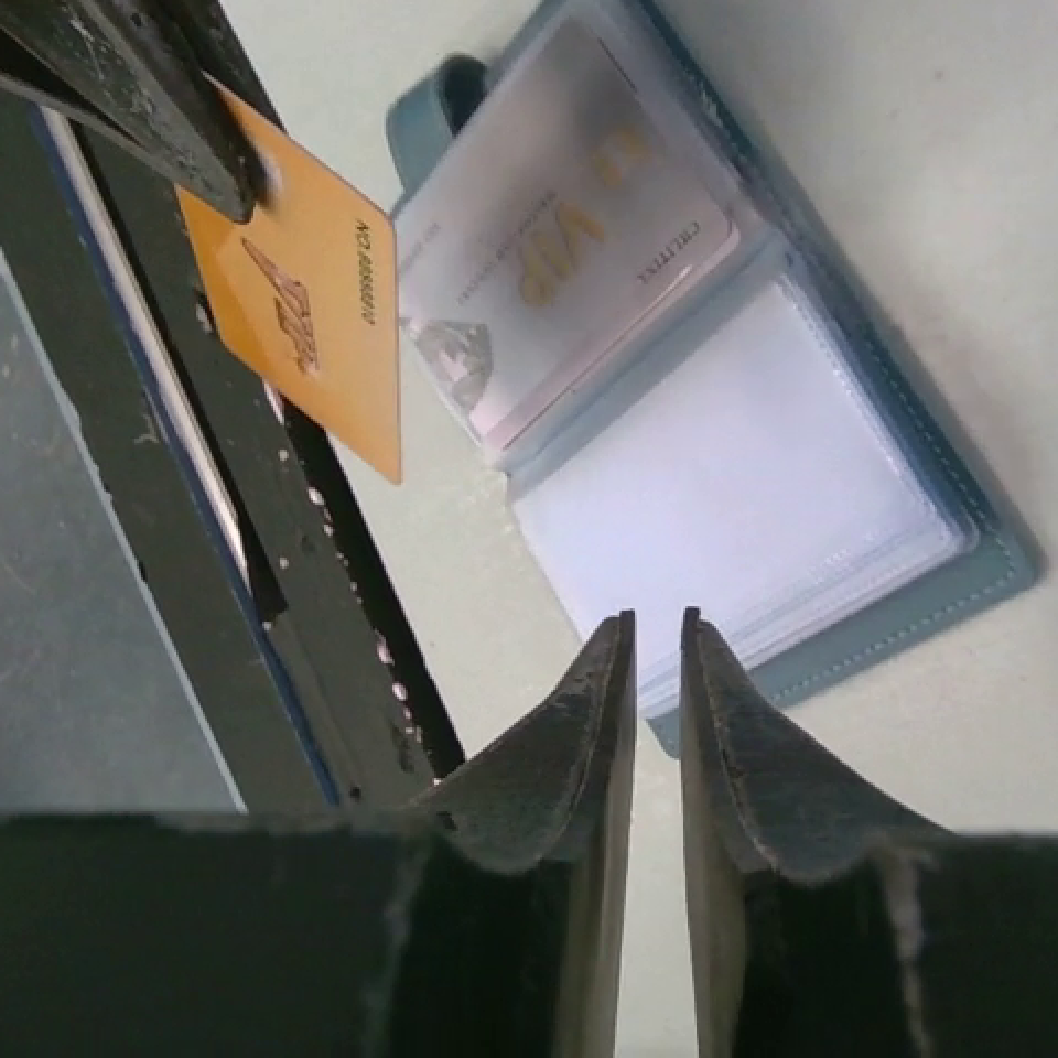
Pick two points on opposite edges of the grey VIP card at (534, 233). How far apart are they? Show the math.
Real size ≈ 6.0 cm
Edges: (457, 139), (625, 343)
Size in pixels = sqrt((625 - 457)^2 + (343 - 139)^2) = 264 px
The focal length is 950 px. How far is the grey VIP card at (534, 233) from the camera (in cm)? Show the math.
Depth = focal length * real size / size in pixels = 950 * 6.0 / 264 = 21.6 cm
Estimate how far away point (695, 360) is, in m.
0.199
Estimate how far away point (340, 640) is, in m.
0.311
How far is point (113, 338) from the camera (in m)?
0.332
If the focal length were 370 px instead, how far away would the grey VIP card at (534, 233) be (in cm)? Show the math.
Depth = focal length * real size / size in pixels = 370 * 6.0 / 264 = 8.4 cm
